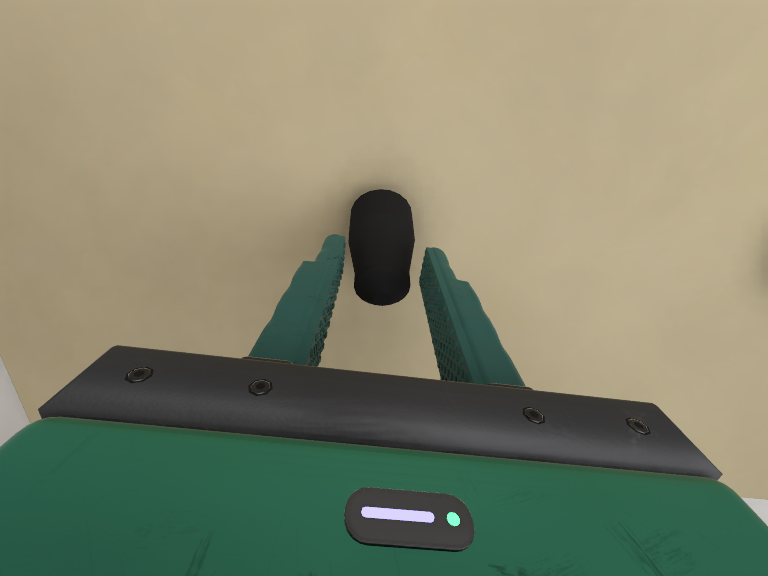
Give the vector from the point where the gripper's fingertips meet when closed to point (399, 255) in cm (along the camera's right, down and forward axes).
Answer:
(1.0, -0.3, 0.7)

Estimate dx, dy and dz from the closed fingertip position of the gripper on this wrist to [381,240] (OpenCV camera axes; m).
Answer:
(-0.001, -0.013, 0.009)

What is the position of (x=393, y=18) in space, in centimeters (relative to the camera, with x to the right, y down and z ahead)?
(0.6, -17.5, 22.2)

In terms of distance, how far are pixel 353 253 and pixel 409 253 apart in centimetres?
3.7

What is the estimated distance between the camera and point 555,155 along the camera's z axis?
259mm

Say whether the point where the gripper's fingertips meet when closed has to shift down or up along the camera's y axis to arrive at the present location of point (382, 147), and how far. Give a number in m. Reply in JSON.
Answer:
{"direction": "up", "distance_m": 0.088}

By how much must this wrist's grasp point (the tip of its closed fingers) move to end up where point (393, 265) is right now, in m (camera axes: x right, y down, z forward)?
(0.006, 0.004, -0.002)

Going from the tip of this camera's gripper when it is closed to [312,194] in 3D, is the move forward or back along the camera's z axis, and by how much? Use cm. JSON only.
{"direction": "forward", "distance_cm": 6.4}

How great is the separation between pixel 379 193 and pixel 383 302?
0.08m

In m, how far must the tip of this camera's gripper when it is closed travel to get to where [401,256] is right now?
0.01

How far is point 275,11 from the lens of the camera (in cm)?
22.0

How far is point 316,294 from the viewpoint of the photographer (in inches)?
5.14

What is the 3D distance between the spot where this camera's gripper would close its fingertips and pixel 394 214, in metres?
0.04

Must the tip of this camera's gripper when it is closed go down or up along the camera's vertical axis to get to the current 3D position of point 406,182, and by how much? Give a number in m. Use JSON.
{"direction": "up", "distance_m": 0.065}

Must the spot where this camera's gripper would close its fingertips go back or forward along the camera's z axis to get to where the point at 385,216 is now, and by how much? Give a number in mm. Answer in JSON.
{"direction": "forward", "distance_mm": 20}

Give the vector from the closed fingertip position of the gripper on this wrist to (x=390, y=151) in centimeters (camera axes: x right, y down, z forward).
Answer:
(0.5, -8.6, 5.0)

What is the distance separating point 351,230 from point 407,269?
51mm

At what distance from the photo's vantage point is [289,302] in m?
0.12

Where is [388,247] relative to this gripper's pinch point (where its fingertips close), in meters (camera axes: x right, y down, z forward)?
(0.003, -0.008, 0.006)

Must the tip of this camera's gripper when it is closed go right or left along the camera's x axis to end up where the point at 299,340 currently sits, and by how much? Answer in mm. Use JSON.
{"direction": "left", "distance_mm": 25}
